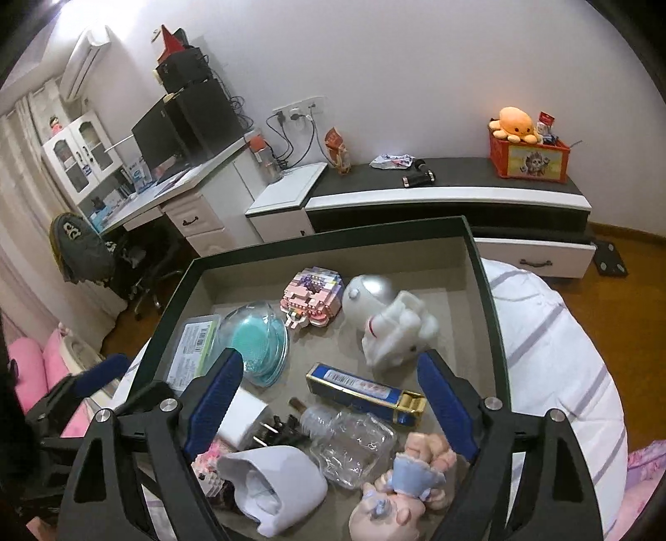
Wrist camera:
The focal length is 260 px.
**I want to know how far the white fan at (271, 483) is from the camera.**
Its depth is about 100 millimeters.

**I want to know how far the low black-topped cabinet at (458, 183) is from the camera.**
Its depth is about 815 millimeters.

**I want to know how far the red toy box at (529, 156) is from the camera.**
Its depth is about 646 millimeters.

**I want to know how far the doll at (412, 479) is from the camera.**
Its depth is about 98 millimeters.

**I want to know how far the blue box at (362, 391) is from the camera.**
Its depth is about 153 millimeters.

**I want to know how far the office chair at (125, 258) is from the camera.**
Its depth is about 1324 millimeters.

